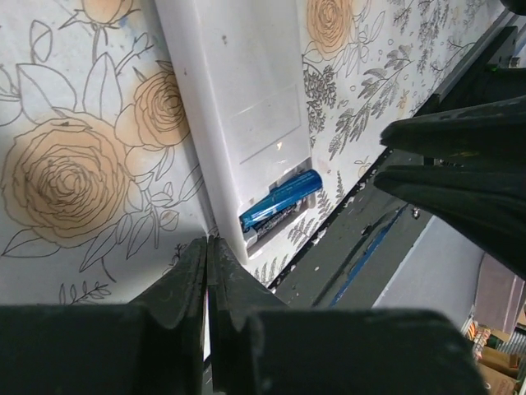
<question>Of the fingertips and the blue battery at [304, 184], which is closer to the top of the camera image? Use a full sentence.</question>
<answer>The blue battery at [304, 184] is closer to the top edge than the fingertips.</answer>
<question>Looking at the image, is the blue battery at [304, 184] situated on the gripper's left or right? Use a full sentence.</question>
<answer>In the photo, the blue battery at [304, 184] is found to the right of the gripper.</answer>
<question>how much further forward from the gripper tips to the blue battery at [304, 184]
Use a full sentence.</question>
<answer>The approach depth from the fingertips to the blue battery at [304, 184] is about 2.5 centimetres.</answer>
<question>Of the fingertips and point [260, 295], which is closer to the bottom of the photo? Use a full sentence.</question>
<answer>Point [260, 295] is nearer the bottom of the photo than the fingertips.</answer>
